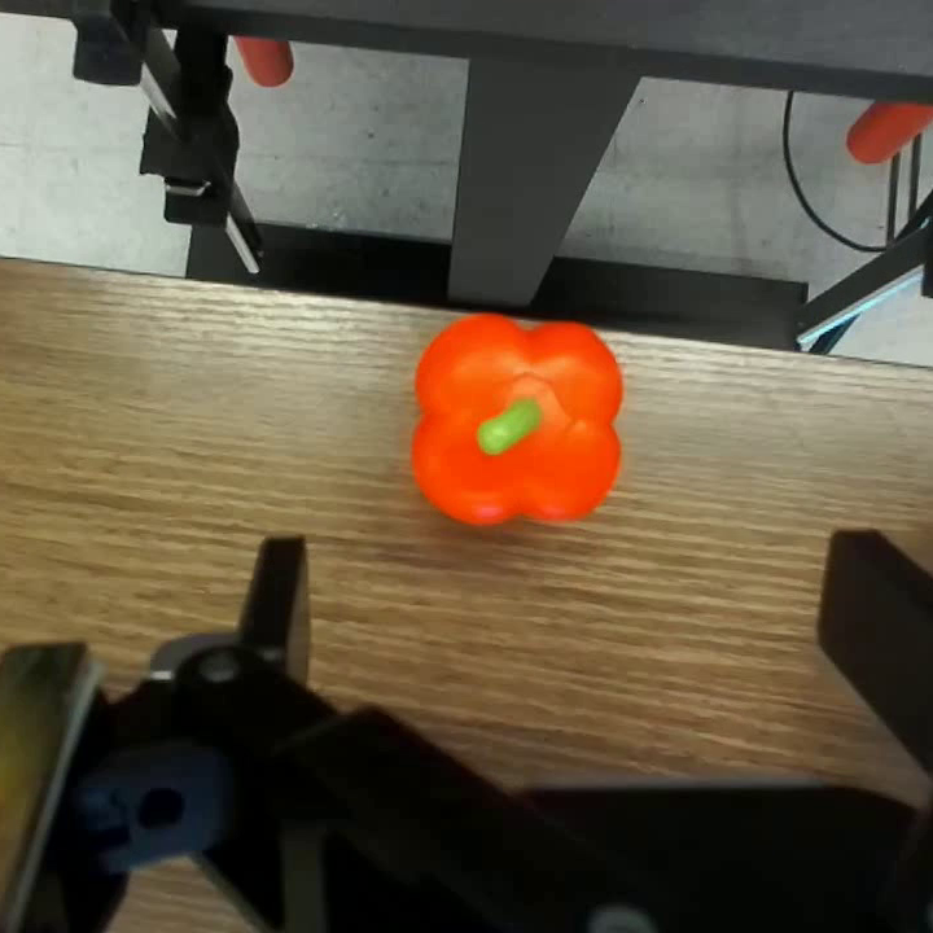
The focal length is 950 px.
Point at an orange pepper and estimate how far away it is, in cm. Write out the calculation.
Position in the image: (522, 423)
Edges: (515, 516), (519, 326)
Apparent span = √((519 − 515)² + (516 − 326)²) = 190 px
Physical span ≈ 4.1 cm
Depth = focal length × physical span / apparent span = 950 × 4.1 / 190 = 20.5 cm
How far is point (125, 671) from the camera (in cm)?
26.3
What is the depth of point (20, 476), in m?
0.266
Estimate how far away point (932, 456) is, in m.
0.257
